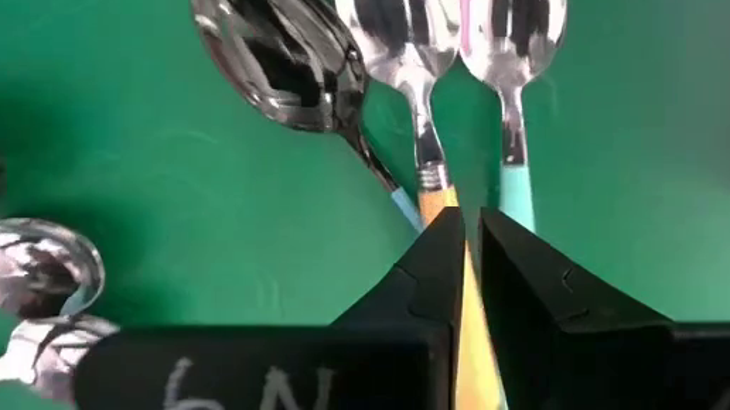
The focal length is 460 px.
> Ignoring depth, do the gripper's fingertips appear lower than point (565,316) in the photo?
No
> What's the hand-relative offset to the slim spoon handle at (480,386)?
Right by 0.3 inches, down by 3.7 inches and forward by 1.6 inches
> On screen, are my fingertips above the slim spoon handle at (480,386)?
Yes
